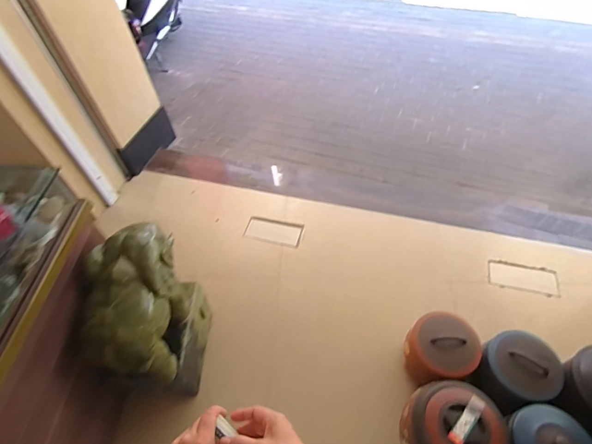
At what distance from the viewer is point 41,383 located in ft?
3.23

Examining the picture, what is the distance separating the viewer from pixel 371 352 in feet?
5.39

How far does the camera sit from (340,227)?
1.88 metres

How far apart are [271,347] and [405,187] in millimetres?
1241

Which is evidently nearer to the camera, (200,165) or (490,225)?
(490,225)

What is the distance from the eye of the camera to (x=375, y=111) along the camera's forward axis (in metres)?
2.60

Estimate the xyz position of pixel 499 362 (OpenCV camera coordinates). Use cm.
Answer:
(70.5, 48.6, 123.2)

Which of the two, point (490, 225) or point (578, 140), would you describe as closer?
point (490, 225)

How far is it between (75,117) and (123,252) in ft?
3.46

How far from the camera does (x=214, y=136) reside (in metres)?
2.59

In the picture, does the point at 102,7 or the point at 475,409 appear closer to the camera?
the point at 475,409

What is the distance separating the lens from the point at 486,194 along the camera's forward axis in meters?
2.05

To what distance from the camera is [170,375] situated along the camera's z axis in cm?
114.3

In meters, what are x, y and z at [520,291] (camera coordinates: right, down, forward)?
(1.041, 0.324, 1.647)

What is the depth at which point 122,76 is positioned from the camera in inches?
75.59

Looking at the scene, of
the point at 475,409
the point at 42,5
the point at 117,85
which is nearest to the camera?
the point at 475,409

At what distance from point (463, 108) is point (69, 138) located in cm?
251.1

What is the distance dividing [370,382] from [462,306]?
1.787 ft

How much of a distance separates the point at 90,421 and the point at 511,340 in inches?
57.50

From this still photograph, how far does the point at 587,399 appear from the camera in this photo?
1.14 metres

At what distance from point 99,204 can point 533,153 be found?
262.2 centimetres

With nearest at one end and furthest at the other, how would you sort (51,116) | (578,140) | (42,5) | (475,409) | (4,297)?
(4,297) < (475,409) < (42,5) < (51,116) < (578,140)

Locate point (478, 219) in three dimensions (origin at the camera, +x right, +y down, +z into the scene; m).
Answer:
(1.000, -0.011, 1.946)
